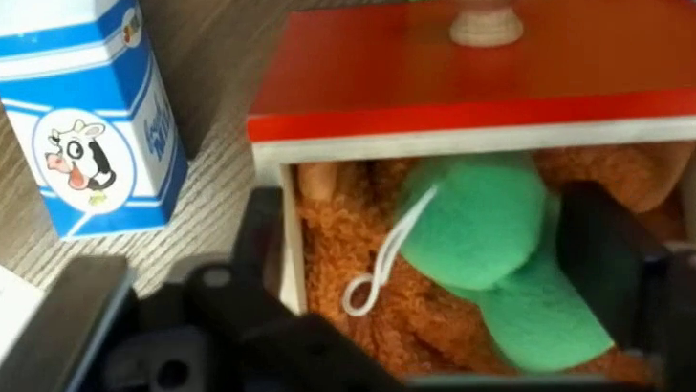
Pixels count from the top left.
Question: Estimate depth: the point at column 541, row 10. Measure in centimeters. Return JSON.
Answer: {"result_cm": 19.7}

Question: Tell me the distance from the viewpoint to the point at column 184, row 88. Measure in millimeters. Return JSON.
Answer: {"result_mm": 251}

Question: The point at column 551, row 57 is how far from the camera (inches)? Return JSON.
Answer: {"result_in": 6.6}

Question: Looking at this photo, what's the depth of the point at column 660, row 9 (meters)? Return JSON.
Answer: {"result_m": 0.190}

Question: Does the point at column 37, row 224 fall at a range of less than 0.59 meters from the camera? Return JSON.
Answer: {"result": true}

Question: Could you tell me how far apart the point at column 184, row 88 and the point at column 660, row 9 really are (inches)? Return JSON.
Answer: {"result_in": 6.1}

